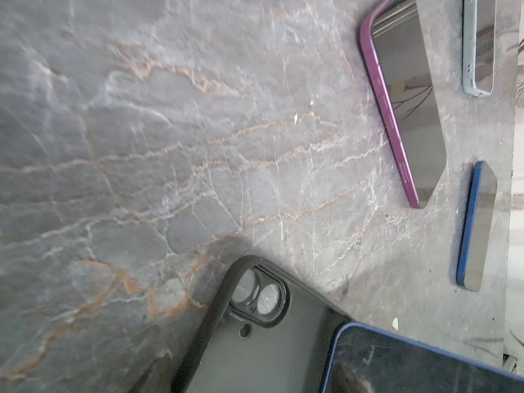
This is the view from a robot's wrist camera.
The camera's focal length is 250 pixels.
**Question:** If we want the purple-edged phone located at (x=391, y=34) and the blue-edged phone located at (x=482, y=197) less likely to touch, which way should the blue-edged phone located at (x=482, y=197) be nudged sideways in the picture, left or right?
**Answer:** right

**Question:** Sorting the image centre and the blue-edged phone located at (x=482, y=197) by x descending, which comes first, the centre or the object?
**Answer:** the object

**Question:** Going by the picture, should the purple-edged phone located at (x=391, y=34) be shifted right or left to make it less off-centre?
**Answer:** left

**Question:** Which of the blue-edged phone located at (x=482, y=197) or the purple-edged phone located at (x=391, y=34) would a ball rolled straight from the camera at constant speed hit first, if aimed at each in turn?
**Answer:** the purple-edged phone

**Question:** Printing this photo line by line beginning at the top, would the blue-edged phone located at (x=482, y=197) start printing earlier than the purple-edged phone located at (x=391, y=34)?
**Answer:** no

